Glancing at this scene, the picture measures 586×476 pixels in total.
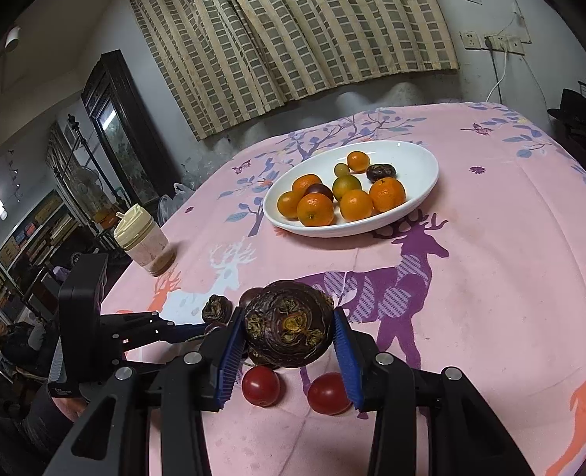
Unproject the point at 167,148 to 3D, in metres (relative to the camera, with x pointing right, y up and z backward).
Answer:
(-0.918, 0.676, -1.505)

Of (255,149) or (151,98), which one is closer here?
(255,149)

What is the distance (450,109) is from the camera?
17.88 inches

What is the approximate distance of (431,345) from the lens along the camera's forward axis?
139 millimetres

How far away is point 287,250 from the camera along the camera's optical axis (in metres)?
0.291

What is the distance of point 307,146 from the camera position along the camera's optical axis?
0.556 metres

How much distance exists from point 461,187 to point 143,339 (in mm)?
406

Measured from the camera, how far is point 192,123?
1217 mm

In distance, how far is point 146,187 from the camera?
1.519 meters

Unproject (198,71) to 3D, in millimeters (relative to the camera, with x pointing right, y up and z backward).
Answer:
(-490, 891, -967)

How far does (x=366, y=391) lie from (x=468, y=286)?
0.156m

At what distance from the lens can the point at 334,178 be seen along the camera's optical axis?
384 millimetres

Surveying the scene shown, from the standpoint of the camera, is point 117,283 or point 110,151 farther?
point 110,151

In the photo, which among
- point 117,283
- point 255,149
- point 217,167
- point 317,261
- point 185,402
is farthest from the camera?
point 217,167

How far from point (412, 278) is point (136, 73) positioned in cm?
192.0

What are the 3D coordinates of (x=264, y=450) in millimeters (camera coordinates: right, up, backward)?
(-19, -150, -119)

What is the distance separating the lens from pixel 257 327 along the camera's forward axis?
103 millimetres

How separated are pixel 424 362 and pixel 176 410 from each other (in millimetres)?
156

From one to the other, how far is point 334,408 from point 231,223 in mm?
347

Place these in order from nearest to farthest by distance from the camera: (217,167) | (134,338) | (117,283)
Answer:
(134,338) → (117,283) → (217,167)

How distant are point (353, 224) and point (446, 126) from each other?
0.401 metres

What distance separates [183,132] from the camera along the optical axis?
1377 millimetres
